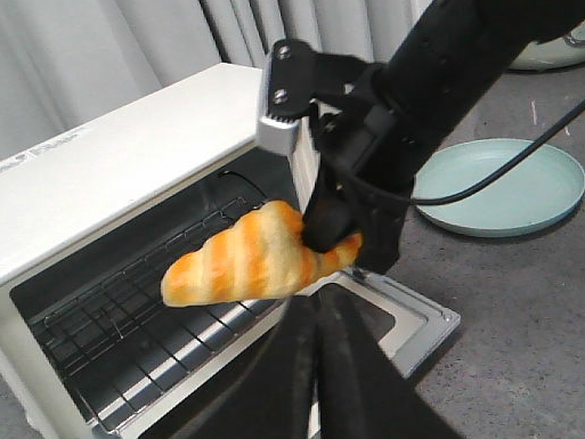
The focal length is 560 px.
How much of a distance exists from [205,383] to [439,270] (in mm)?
257

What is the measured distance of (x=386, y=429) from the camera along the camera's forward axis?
69 millimetres

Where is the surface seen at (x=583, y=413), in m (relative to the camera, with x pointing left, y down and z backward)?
(-0.215, 0.143, -0.422)

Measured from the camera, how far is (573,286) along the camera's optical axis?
523mm

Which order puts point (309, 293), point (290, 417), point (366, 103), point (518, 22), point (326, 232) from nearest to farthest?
point (290, 417)
point (518, 22)
point (366, 103)
point (326, 232)
point (309, 293)

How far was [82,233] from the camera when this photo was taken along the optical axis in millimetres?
394

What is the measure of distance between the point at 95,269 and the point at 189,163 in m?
0.233

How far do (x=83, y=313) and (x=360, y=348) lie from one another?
55.3cm

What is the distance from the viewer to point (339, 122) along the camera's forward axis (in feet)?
1.051

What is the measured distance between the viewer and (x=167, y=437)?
18.26 inches

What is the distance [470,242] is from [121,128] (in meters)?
0.378

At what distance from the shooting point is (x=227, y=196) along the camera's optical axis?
65.7 centimetres

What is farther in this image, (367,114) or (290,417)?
(367,114)

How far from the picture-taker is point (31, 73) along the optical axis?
2.155 feet

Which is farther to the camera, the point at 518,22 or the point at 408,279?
the point at 408,279

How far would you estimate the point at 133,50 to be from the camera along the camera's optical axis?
68.8cm

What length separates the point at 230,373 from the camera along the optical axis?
0.491 m

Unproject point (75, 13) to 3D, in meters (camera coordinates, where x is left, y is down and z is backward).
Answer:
(0.243, -0.232, -0.633)

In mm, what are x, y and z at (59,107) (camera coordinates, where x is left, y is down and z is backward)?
(281, -136, -691)

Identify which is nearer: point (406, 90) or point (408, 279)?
point (406, 90)

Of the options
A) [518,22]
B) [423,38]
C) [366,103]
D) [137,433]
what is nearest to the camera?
[518,22]

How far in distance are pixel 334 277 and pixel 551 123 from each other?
43.4 centimetres

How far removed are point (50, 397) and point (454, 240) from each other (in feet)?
1.351
